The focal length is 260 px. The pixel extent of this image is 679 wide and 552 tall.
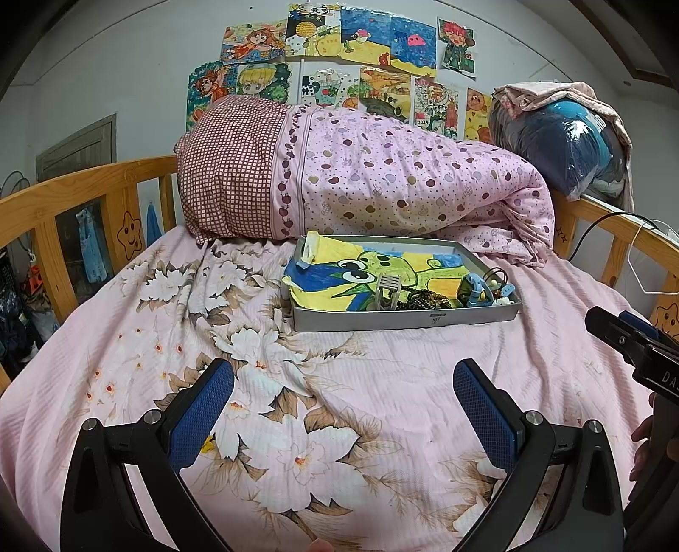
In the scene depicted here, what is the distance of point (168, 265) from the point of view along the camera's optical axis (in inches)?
16.36

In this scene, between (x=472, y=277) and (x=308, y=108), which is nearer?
(x=472, y=277)

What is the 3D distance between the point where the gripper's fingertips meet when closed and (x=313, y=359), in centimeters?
15.0

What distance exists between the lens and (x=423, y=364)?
0.884ft

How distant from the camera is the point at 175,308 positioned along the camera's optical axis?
29.9 centimetres

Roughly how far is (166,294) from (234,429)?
10.42 inches

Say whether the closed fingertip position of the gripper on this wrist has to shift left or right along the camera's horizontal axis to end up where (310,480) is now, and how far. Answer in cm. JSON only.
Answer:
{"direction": "left", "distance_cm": 2.2}

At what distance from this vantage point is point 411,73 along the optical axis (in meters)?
0.92

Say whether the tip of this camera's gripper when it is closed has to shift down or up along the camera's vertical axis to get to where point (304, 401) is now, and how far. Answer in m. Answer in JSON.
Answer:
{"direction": "down", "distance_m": 0.069}

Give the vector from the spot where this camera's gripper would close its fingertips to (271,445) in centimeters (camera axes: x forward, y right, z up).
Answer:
(4.6, -5.5, -9.3)

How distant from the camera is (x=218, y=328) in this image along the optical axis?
293 mm

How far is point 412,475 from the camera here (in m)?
0.15

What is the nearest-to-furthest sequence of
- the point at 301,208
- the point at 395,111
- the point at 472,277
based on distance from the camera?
the point at 472,277
the point at 301,208
the point at 395,111

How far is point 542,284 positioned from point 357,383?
447mm

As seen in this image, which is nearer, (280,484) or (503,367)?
(280,484)

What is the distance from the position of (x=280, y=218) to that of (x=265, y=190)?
0.06 metres

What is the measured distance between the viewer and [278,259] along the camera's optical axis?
46.0cm

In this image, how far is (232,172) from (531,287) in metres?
0.64

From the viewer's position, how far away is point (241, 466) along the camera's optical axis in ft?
0.51

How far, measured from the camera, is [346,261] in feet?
1.60

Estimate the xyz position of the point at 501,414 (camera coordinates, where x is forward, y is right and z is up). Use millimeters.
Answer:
(63, 50, -40)

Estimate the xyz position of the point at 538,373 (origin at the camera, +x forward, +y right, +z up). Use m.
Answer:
(0.242, 0.246, -0.108)

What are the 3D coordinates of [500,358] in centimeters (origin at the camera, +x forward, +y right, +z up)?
(27.3, 19.8, -9.0)

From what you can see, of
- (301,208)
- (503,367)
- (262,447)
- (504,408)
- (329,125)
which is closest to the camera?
(504,408)

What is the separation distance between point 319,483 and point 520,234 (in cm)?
65.7

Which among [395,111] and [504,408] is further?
[395,111]

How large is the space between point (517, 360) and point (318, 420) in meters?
0.25
